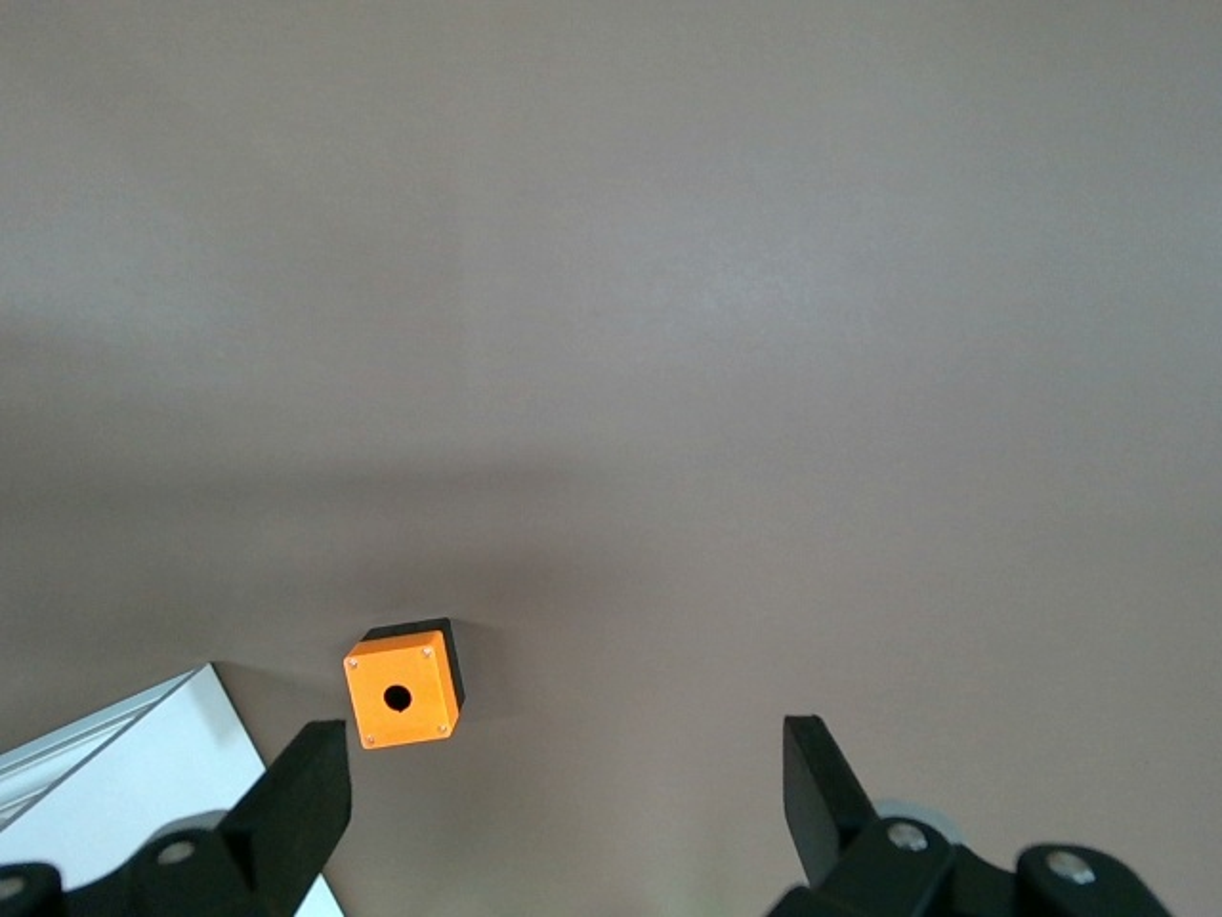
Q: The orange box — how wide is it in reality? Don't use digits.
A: Eighty-five millimetres.
